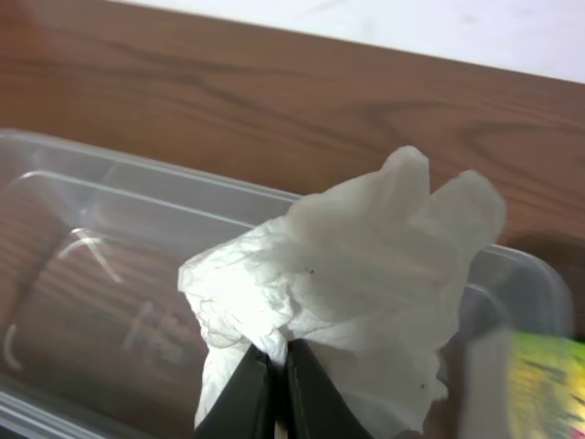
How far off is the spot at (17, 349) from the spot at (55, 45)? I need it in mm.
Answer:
Approx. 348 mm
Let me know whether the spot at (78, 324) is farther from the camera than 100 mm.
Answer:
Yes
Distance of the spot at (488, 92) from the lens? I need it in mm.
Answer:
Approx. 372 mm
